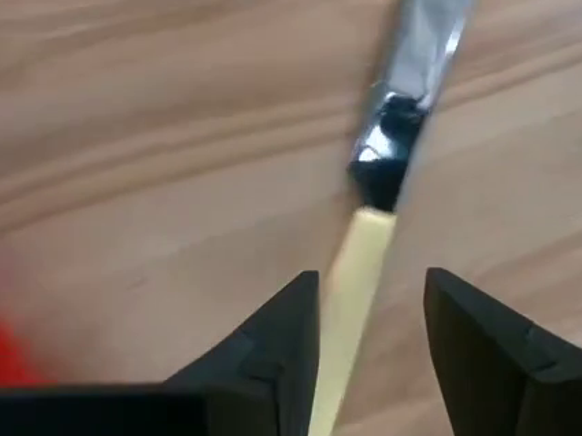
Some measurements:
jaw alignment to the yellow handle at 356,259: 3 millimeters to the left, 2 millimeters up.
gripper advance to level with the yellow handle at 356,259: 11 millimeters.
